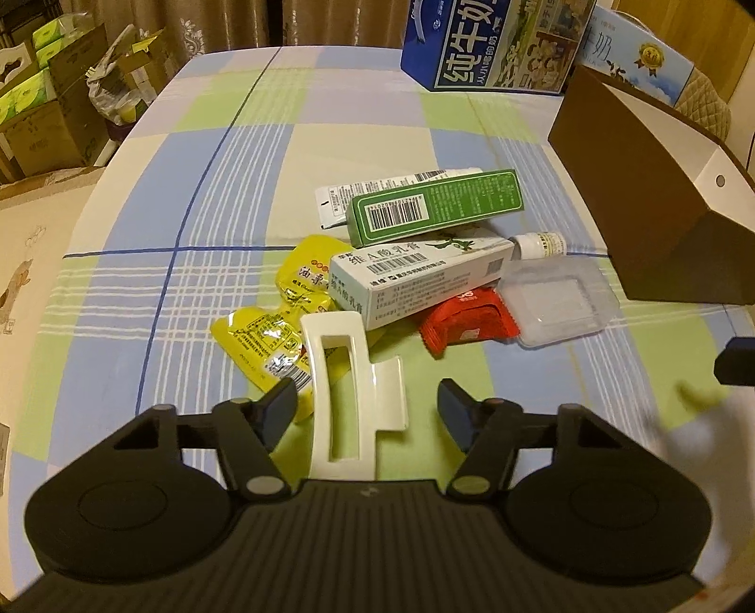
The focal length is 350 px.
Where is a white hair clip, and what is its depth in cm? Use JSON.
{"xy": [340, 401], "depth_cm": 19.6}
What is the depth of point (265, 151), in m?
0.312
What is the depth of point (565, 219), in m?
0.302
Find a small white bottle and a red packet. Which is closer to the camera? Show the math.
Small white bottle: at (541, 245), depth ≈ 24.8 cm
Red packet: at (465, 321), depth ≈ 21.0 cm
Depths: 21.0 < 24.8
Closer to the camera: red packet
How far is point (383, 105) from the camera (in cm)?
37.7
